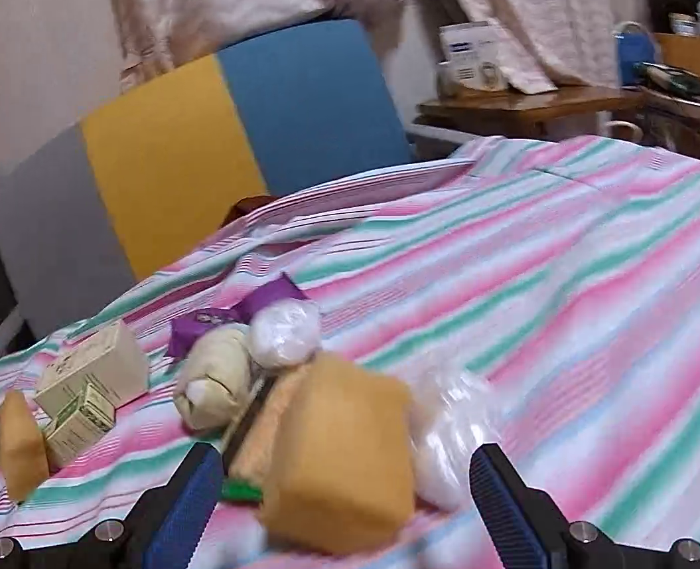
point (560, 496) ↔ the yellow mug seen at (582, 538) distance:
Not in the image
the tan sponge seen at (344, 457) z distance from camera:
144 mm
